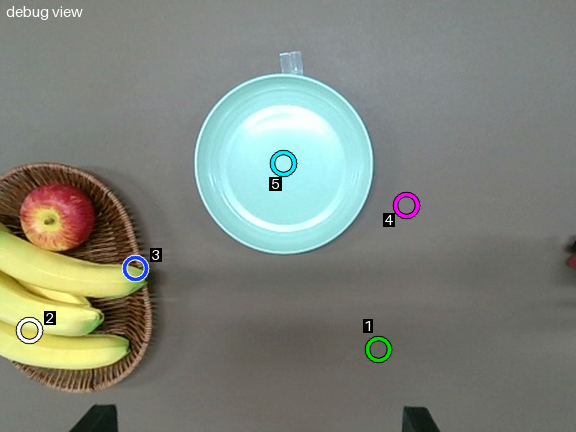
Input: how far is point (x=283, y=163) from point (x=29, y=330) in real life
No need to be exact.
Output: 35cm
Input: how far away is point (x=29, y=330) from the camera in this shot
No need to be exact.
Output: 54cm
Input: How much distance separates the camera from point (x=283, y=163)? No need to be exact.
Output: 55cm
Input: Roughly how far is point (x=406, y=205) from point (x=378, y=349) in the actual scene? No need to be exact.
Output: 18cm
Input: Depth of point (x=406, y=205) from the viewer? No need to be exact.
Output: 55cm
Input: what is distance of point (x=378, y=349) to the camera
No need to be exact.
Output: 57cm
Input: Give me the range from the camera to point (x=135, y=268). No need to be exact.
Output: 55cm
